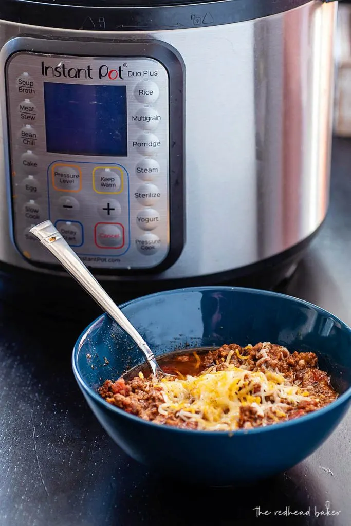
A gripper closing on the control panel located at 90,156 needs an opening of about 4.3 inches.
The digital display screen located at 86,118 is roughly 2.2 inches across.
